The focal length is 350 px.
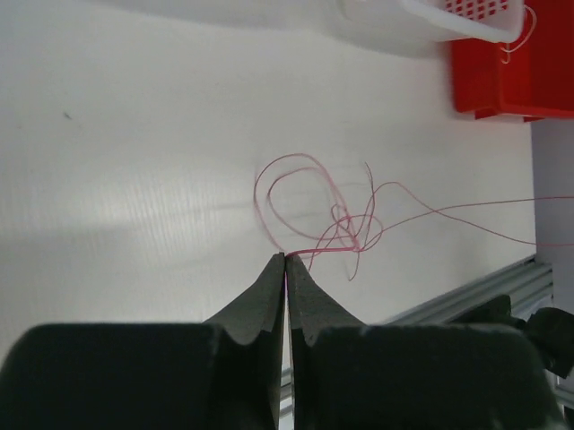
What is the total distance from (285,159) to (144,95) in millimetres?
155

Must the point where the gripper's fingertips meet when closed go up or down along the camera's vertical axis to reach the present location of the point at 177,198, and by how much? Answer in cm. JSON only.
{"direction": "up", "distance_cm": 4.2}

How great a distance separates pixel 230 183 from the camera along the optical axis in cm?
35.7

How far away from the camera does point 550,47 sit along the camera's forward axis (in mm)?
650

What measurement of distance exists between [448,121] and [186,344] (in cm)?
60.9

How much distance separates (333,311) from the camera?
0.272 feet

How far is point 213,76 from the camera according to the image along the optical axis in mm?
345

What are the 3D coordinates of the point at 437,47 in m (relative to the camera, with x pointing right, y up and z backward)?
(0.248, 0.275, -0.526)

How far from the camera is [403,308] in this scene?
499mm

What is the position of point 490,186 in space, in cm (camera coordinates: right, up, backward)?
(38.1, 6.9, -60.9)

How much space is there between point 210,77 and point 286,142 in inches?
4.11

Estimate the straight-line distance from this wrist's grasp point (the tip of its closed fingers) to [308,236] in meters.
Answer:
0.262

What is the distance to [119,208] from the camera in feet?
0.997

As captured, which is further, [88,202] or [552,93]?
[552,93]

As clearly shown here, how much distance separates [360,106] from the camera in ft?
1.455

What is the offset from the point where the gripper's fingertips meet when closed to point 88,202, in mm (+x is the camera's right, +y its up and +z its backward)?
(-155, 37, -142)

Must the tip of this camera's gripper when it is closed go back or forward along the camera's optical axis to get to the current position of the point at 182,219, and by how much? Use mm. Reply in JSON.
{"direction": "forward", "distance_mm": 183}

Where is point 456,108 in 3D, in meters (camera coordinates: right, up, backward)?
(0.292, 0.189, -0.553)

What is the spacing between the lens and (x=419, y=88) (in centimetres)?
50.4

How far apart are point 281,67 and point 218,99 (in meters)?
0.088

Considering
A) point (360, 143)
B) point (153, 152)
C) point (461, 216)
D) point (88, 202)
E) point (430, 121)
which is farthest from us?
point (461, 216)

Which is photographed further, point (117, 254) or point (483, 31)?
point (483, 31)

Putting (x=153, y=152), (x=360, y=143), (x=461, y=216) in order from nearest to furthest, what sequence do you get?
(x=153, y=152) < (x=360, y=143) < (x=461, y=216)

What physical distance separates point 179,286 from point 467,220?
0.481 metres

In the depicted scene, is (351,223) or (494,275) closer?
(351,223)

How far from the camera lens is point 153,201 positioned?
1.044 ft
